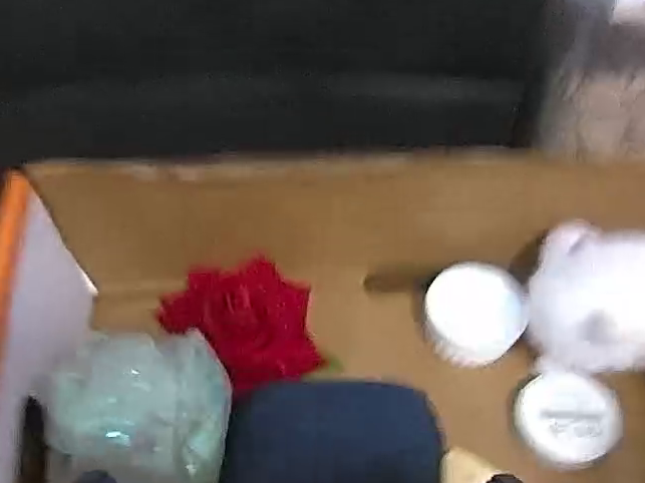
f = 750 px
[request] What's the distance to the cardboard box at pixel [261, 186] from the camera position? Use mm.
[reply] 270 millimeters
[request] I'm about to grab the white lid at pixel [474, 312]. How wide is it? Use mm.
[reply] 42 millimeters
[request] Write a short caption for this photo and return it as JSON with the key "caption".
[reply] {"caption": "A cardboard box holding a mix of small items"}
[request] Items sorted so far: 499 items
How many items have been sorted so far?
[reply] So far, 499 items have been sorted.
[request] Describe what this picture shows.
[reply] A slightly blurry view into a cardboard box shows a red flower, a pale green translucent bundle, a dark blue object, round white items and a fluffy white object.
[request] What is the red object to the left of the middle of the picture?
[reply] It is an artificial-looking red rose.
